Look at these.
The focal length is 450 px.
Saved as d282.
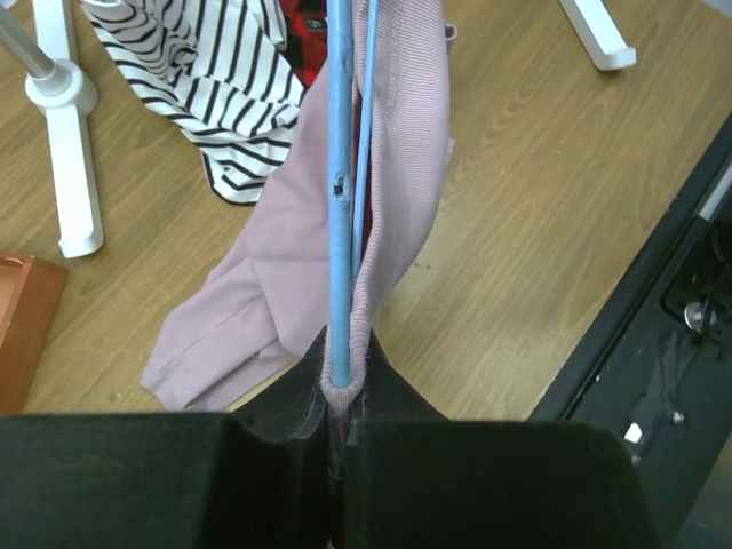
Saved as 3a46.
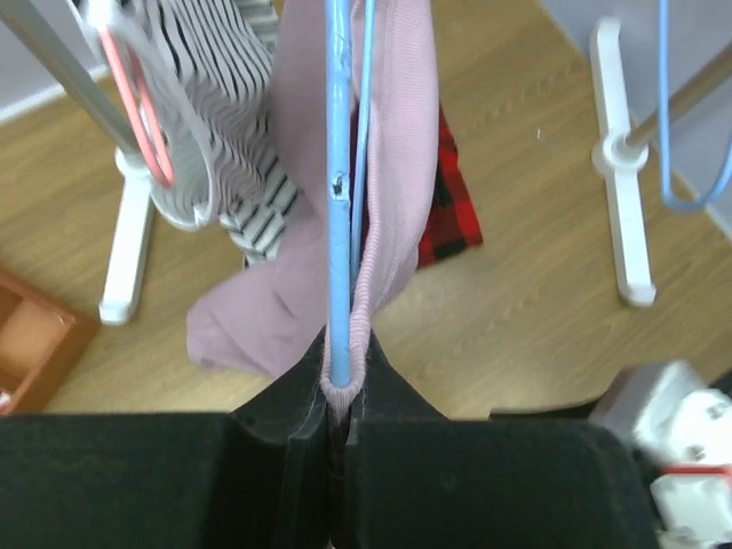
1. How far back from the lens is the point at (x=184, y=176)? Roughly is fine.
280 millimetres
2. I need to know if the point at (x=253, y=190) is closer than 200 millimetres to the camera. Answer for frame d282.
nope
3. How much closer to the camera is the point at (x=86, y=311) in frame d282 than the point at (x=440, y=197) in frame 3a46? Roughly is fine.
96 millimetres
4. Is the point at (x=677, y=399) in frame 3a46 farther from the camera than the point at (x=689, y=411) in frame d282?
nope
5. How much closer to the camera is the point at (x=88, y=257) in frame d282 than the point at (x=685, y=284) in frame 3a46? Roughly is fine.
106 millimetres
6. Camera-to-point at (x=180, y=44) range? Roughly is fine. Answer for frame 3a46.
227 millimetres
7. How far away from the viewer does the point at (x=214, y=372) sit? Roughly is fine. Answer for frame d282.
385 millimetres
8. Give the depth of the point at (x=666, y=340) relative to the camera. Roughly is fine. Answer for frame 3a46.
518 millimetres
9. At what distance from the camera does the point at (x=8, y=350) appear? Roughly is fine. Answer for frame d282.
367 millimetres
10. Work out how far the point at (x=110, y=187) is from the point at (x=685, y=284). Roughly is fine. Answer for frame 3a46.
692 millimetres
